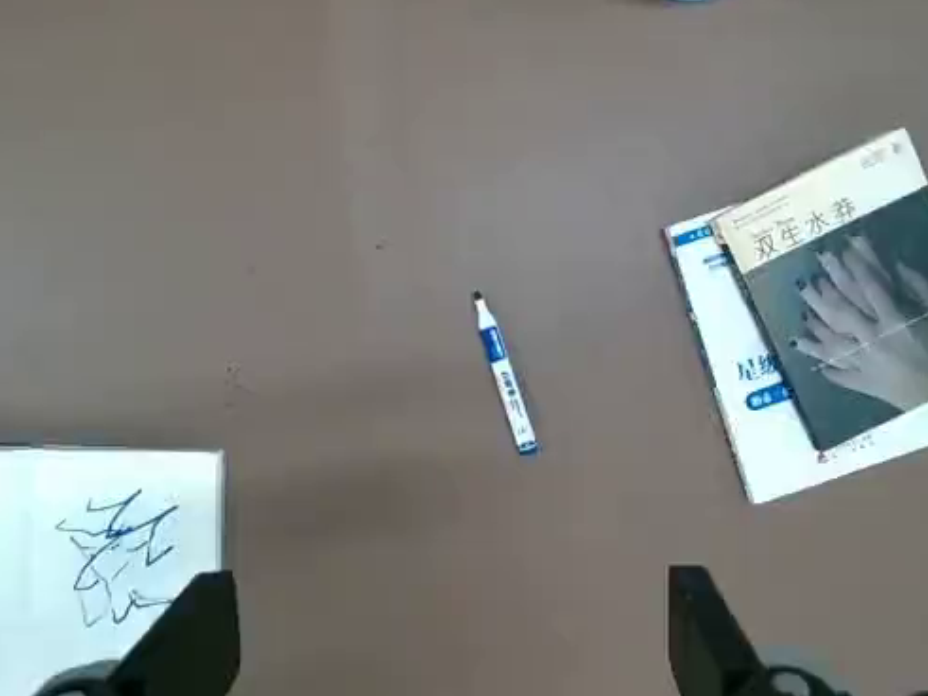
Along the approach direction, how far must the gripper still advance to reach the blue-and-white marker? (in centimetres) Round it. I'd say 43 cm.
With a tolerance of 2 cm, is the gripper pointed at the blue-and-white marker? Yep
